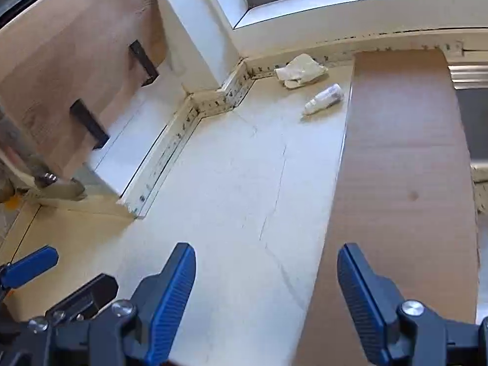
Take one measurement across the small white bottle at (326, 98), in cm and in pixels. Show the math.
True size ≈ 7.4 cm
Edge pixels: (302, 114), (342, 89)
Size in pixels = √((342 − 302)² + (114 − 89)²) = 47 px
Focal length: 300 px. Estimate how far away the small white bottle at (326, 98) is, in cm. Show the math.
Distance = focal length × true size / size in pixels = 300 × 7.4 / 47 = 47.2 cm
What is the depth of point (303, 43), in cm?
55.5
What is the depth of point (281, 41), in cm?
56.7
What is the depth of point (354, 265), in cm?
10.5
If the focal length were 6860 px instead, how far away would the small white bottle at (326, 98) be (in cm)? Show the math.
Distance = focal length × true size / size in pixels = 6860 × 7.4 / 47 = 1080.1 cm
